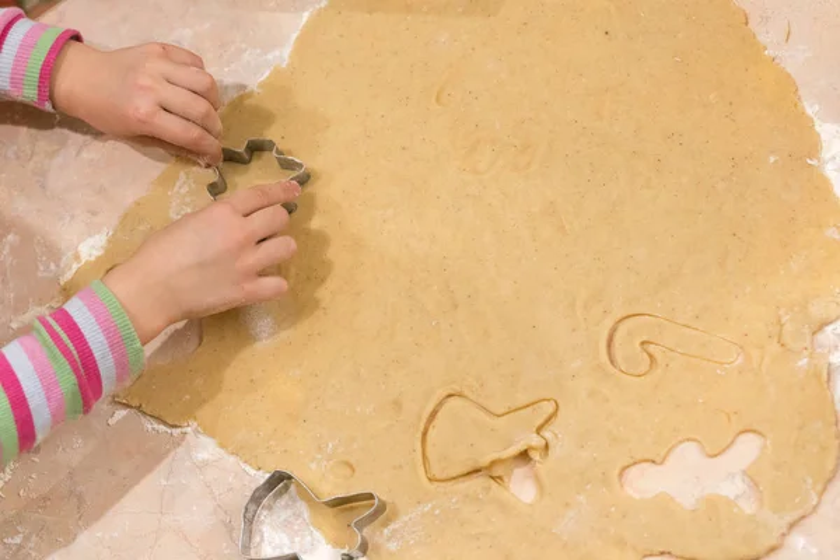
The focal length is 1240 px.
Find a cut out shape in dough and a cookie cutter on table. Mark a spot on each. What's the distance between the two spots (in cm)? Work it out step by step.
Cut out shape in dough: pixel (700, 475), depth ≈ 70.7 cm
Cookie cutter on table: pixel (247, 158), depth ≈ 78.9 cm
Difference across the image ≈ 32.8 cm
Depth difference = 78.9 - 70.7 = 8.2 cm
Straight-line distance = sqrt(difference across the image^2 + depth difference^2) = sqrt(32.8^2 + 8.2^2) = 33.8 cm
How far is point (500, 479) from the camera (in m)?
0.713
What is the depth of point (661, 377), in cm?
72.1
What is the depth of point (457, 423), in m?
0.721
